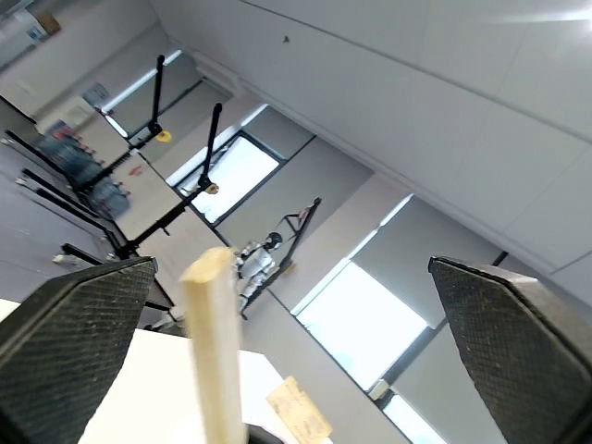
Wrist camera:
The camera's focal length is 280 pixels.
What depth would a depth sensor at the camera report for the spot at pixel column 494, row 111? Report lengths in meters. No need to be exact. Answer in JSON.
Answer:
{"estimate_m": 1.7}
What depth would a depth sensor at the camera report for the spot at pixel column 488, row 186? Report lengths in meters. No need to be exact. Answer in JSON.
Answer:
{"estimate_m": 2.1}
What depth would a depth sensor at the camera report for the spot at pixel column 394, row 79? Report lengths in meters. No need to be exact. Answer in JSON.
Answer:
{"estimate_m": 2.1}
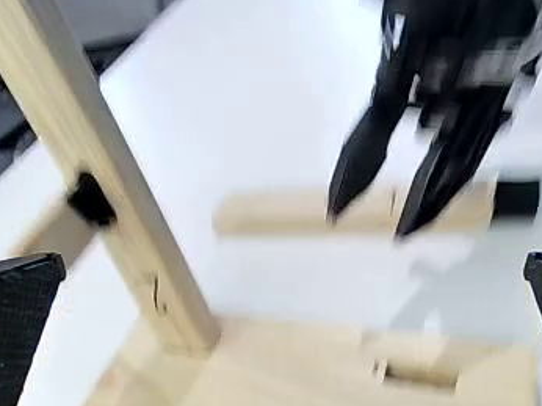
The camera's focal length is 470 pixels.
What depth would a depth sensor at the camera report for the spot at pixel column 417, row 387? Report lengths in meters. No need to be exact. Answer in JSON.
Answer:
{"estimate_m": 0.2}
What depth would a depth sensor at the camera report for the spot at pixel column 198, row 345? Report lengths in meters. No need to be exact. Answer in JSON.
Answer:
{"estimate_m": 0.3}
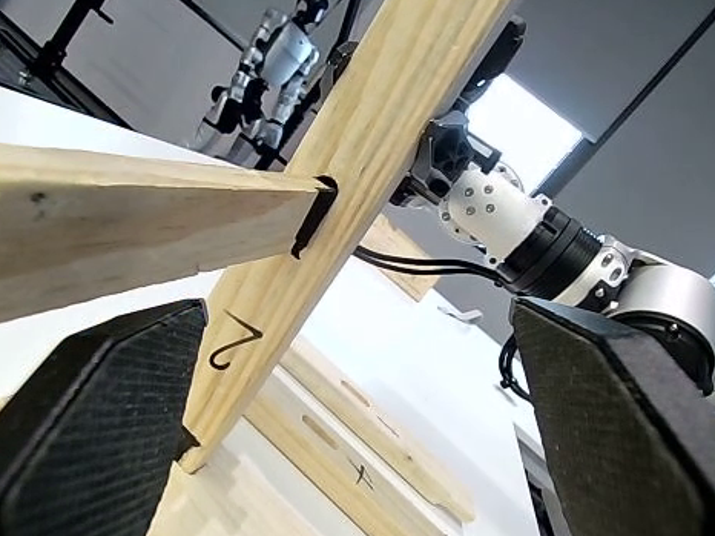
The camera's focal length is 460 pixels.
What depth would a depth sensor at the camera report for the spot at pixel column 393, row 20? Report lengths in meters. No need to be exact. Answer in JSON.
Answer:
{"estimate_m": 0.2}
